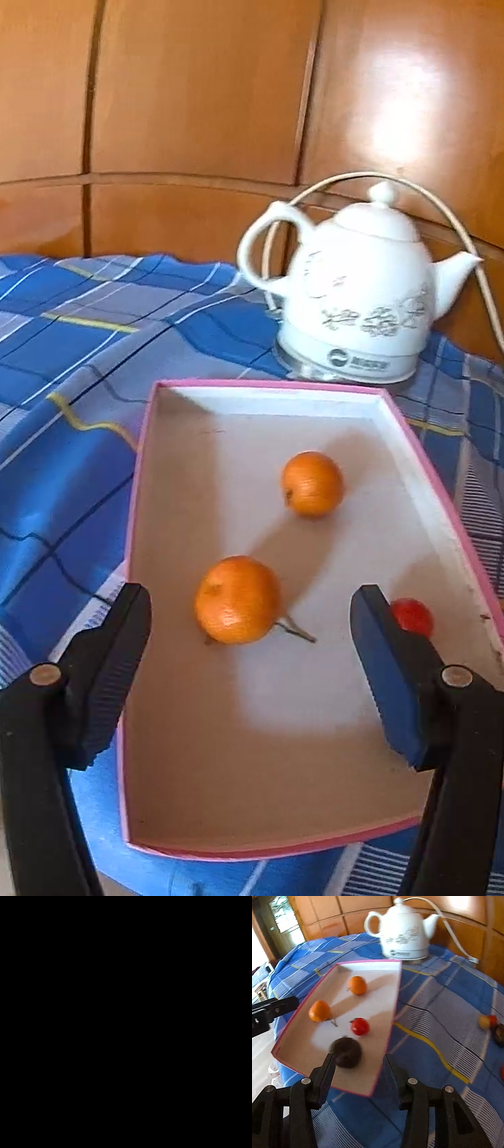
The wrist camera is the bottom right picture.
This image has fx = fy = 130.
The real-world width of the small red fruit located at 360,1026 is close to 3cm.
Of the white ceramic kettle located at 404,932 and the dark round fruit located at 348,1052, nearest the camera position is the dark round fruit.
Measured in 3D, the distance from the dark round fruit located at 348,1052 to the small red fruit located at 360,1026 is 5cm.
